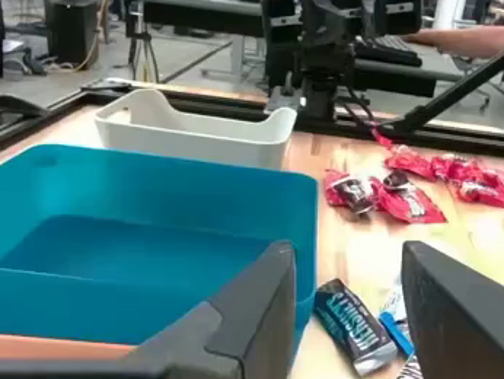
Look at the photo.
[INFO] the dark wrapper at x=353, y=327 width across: 3.1 centimeters
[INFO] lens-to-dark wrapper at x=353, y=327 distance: 32.4 centimeters
